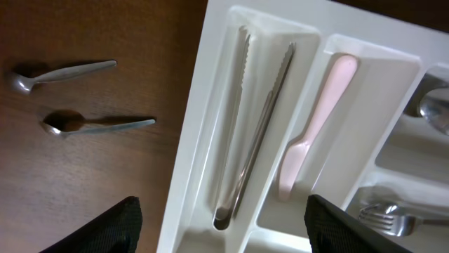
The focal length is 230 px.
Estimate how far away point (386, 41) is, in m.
0.174
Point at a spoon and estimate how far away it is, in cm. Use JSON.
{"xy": [61, 124], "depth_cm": 26.6}
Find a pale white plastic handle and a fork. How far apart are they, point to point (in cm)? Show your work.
Pale white plastic handle: at (344, 69), depth ≈ 22.2 cm
Fork: at (395, 223), depth ≈ 26.2 cm
Gap in the image plane ≈ 18.7 cm
Depth gap = 26.2 - 22.2 = 4.0 cm
Distance = √(gap in the image plane² + depth gap²) = √(18.7² + 4.0²) = 19.1 cm
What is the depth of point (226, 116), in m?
0.250
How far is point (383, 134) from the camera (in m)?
0.198
